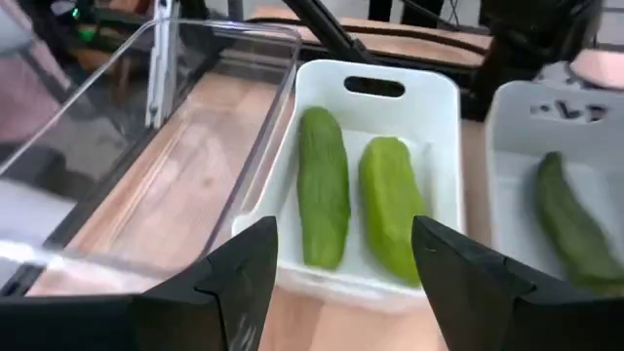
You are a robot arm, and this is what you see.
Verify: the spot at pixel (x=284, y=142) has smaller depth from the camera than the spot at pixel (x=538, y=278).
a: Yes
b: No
b
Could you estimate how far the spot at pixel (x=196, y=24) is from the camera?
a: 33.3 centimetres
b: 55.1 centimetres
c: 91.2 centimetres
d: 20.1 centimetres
a
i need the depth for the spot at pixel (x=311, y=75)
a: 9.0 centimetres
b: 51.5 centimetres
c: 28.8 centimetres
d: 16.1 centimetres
c
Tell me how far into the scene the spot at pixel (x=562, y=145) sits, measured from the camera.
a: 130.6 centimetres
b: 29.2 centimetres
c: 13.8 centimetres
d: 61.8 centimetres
b
